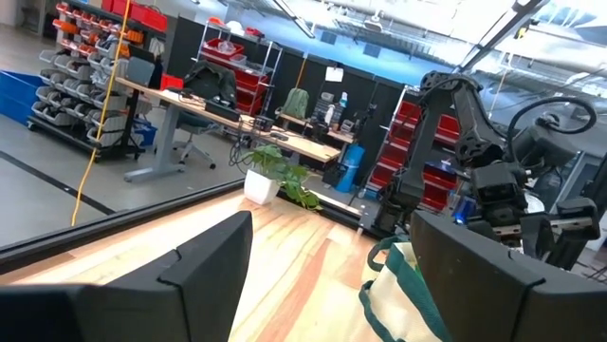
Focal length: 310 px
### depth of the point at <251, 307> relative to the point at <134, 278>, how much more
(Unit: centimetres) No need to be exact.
32cm

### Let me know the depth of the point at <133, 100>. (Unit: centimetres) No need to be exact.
276cm

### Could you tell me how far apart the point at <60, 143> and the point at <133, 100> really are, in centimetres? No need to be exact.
85cm

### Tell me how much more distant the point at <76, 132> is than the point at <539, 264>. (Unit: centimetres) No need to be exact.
282cm

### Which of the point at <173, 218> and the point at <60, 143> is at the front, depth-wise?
The point at <173, 218>

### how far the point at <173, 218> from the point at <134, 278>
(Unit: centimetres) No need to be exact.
50cm

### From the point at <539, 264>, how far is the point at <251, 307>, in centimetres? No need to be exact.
37cm

